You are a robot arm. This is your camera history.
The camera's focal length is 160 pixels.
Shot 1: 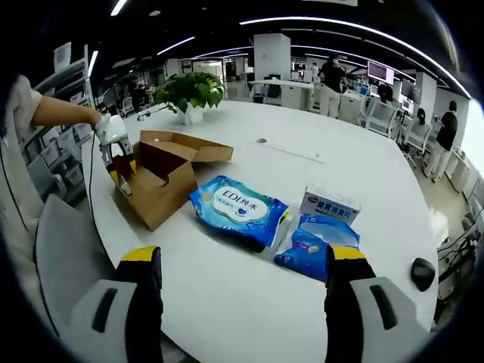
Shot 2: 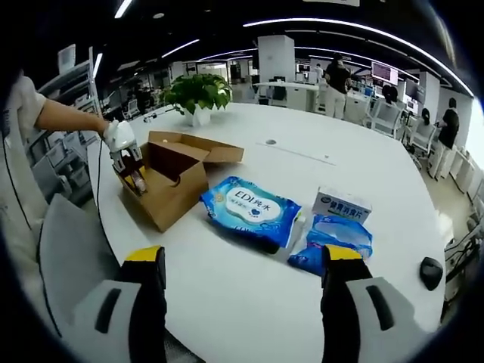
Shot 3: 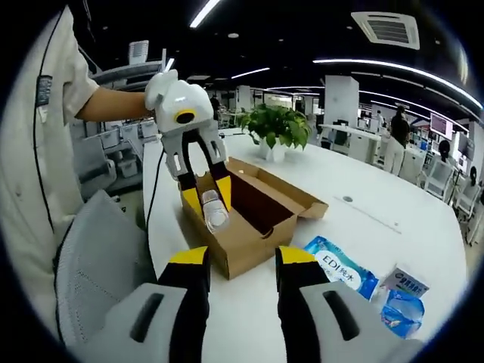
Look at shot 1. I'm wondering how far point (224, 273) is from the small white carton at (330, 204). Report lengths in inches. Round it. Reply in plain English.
I'd say 9 inches.
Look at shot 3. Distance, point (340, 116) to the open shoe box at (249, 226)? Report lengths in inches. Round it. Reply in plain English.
roughly 219 inches
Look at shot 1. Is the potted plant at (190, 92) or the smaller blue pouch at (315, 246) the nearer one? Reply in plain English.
The smaller blue pouch is the nearer one.
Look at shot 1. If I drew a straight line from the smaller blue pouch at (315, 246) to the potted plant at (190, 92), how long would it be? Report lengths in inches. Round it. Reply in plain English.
Looks like 30 inches.
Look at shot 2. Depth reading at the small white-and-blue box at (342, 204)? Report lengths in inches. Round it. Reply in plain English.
10 inches or so.
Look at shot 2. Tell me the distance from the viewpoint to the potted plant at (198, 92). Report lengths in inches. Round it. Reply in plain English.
Estimated at 26 inches.
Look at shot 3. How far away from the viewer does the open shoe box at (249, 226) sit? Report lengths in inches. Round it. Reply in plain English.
I'd estimate 15 inches.
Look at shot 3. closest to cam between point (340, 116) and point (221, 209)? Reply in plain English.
It looks like point (221, 209) is nearer.
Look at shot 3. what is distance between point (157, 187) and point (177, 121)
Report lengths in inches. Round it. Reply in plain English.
roughly 19 inches
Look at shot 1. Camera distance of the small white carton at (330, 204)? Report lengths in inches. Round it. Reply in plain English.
Roughly 10 inches.
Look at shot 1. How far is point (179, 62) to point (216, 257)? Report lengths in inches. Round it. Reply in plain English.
Estimated: 286 inches.
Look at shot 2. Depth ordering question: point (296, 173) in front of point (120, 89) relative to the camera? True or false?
True
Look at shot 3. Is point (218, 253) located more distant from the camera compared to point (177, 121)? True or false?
True
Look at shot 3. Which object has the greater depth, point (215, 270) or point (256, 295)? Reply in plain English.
Point (215, 270), it's more distant.
